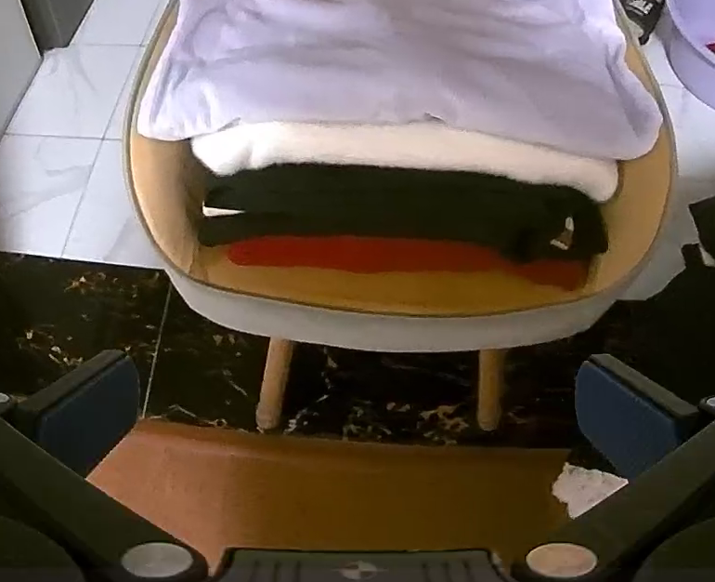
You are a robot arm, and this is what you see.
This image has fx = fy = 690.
Q: Is the lilac shirt at 391,43 farther from the camera than the surface at 55,84? Reply YES or NO.
A: NO
Q: Compared with the surface at 337,391, is the surface at 577,85 closer to the camera? Reply YES or NO.
A: YES
Q: Work out how far the surface at 292,436 is from the camera's viewpoint. I need it in centimetres.
A: 106.9 cm
Q: Checking: how far is the surface at 615,391 from my camera right now (centimetres)?
A: 12.4 cm
Q: So how far away from us is the surface at 373,538 in this picture (centimetres)?
A: 99.1 cm
Q: What depth does the camera see the surface at 246,387 at (centimetres)?
A: 111.1 cm
